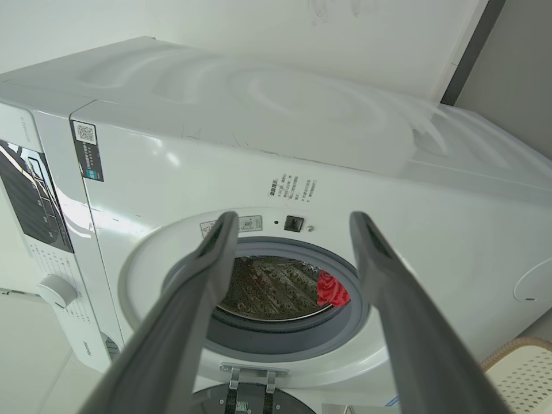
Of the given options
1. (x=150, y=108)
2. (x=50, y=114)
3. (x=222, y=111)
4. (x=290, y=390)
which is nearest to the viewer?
(x=50, y=114)

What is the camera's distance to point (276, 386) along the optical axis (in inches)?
24.08

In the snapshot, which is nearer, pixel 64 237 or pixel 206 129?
pixel 206 129

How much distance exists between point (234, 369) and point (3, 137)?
547 mm

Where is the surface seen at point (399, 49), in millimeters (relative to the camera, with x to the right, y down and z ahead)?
(332, -426, 739)

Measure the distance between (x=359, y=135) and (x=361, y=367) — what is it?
1.519ft

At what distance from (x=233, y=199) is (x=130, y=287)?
0.26m

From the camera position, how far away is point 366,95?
63.1 centimetres

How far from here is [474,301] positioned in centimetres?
42.0

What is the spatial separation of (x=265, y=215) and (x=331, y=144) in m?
0.12

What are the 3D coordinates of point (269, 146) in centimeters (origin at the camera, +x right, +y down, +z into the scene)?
(-0.7, -6.4, 30.0)

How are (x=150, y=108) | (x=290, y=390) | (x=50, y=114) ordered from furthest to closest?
(x=290, y=390) > (x=150, y=108) > (x=50, y=114)

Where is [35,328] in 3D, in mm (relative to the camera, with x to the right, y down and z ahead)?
(-991, 500, 1180)

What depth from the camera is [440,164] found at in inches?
13.85

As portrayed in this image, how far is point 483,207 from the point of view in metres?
0.32

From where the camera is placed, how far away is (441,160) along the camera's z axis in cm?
36.3

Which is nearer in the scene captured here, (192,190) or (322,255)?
(192,190)

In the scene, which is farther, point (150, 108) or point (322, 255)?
point (322, 255)

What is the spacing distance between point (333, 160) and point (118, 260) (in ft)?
1.03

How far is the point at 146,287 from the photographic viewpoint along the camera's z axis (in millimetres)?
452

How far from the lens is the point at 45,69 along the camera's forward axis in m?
0.35

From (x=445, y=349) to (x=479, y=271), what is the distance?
1.340 feet

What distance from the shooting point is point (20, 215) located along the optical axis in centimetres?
37.3
